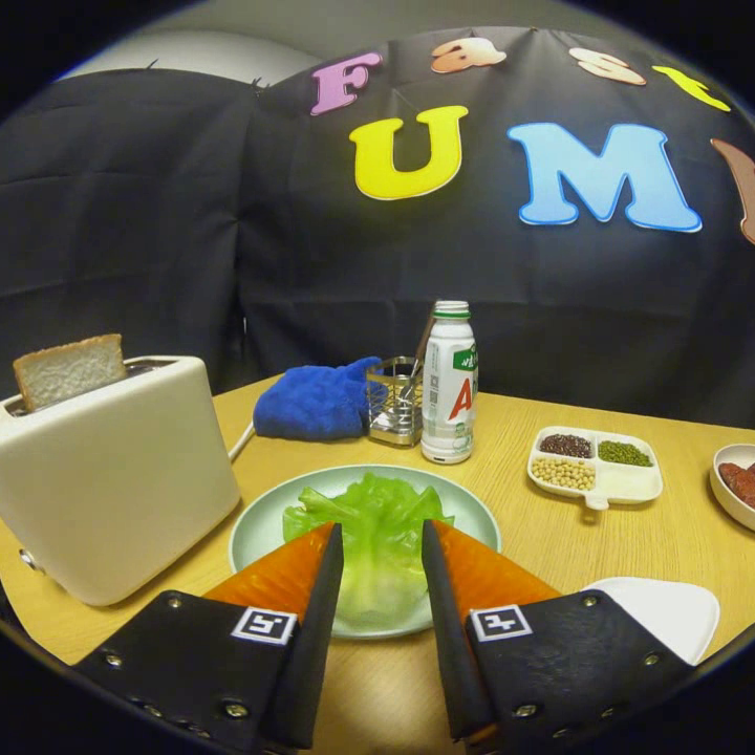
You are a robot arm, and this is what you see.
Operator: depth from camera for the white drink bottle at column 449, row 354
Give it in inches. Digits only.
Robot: 13.9
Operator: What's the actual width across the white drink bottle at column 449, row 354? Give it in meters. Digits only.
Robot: 0.060
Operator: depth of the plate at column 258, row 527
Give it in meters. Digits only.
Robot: 0.250
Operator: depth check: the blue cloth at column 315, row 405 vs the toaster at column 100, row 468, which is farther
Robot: blue cloth
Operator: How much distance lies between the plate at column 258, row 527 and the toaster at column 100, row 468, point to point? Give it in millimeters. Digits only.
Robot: 142
